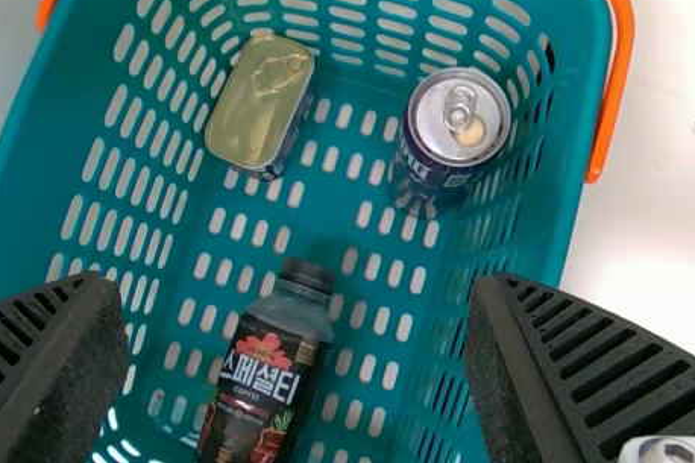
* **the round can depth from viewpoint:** 315 millimetres
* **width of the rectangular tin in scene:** 58 millimetres
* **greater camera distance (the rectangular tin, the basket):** The rectangular tin
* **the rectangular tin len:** 104 millimetres
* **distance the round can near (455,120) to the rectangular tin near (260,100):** 170 millimetres
